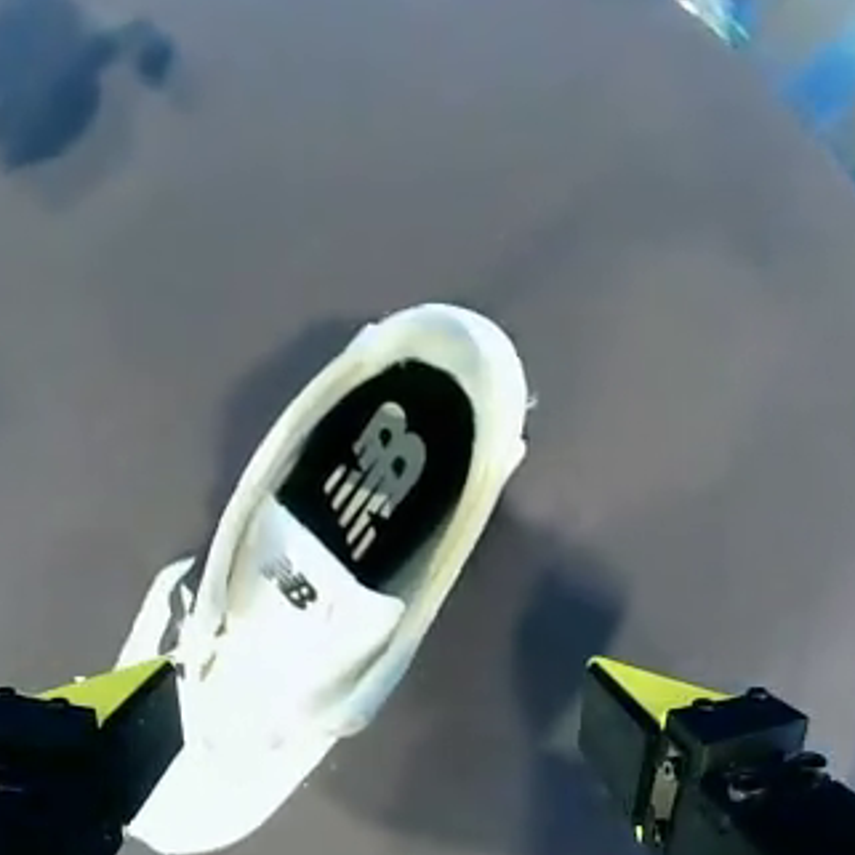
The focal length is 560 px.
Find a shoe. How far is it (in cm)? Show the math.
Location: (336, 573)
Edges: (223, 514), (413, 655)
Apparent size = sqrt((413 - 223)^2 + (655 - 514)^2) = 237 px
Physical size ≈ 7.5 cm
Depth = focal length * physical size / apparent size = 560 * 7.5 / 237 = 17.7 cm
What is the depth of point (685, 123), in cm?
26.0
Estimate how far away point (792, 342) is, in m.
0.261
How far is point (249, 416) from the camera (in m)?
0.264
